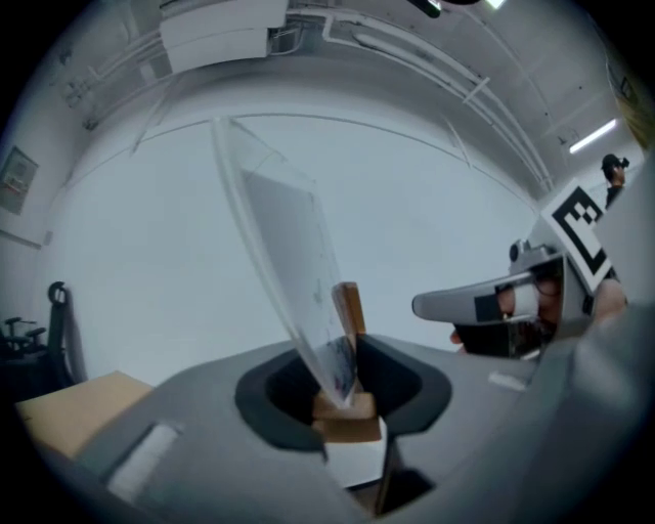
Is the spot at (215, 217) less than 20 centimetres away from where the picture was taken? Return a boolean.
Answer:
false
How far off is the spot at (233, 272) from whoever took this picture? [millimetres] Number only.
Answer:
493
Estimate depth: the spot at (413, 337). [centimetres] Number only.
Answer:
56.5
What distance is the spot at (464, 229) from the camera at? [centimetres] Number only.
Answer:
76.9
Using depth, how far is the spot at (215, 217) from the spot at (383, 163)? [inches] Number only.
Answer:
33.4
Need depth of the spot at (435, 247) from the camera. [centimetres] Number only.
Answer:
68.5
